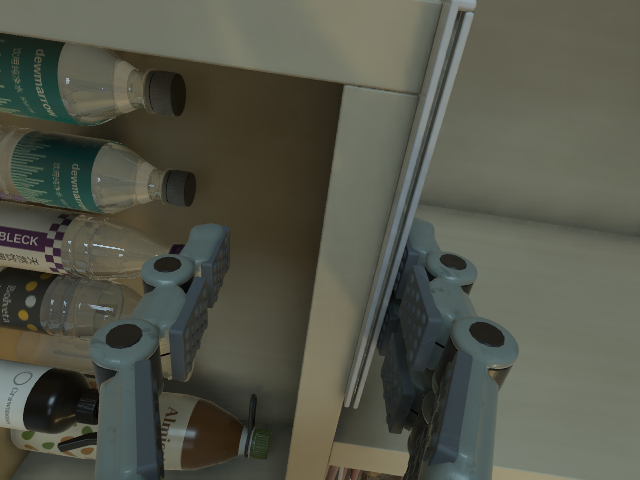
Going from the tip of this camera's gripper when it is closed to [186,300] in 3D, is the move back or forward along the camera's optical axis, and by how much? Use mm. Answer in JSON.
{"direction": "back", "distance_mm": 37}

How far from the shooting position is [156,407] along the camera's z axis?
0.275ft

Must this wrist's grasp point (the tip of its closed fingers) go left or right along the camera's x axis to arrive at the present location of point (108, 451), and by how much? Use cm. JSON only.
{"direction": "left", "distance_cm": 3.4}

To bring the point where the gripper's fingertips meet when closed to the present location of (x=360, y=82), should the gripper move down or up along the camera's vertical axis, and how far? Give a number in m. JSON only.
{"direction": "up", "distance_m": 0.049}

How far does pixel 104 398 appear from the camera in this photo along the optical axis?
0.280ft

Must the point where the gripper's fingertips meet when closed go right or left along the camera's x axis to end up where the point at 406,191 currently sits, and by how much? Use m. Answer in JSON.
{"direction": "right", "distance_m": 0.028}

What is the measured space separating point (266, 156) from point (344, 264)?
0.928 feet

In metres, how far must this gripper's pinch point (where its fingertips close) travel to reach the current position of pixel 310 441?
0.094

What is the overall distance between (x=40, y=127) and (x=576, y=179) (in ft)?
1.712

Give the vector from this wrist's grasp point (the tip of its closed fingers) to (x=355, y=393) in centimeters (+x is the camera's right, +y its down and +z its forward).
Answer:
(1.9, 5.2, 1.5)

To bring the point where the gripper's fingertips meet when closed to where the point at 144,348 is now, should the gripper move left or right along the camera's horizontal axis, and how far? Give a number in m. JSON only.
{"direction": "left", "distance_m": 0.035}

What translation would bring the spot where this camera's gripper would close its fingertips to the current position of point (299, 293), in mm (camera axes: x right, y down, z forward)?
(-20, 55, 338)

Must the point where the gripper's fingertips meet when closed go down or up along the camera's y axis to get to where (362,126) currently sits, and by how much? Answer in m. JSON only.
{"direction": "up", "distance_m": 0.040}

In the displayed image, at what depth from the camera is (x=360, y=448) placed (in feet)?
0.614

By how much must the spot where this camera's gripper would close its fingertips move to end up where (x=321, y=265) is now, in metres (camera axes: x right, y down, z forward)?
(0.006, -0.002, -0.014)

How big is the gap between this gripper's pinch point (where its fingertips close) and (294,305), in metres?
0.357

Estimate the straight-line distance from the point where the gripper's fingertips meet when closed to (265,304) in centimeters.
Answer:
36.5

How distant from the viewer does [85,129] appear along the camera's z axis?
0.393 metres

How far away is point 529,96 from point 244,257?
32.5 centimetres

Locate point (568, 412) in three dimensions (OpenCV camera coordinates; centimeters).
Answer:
(13.4, 9.3, 21.6)
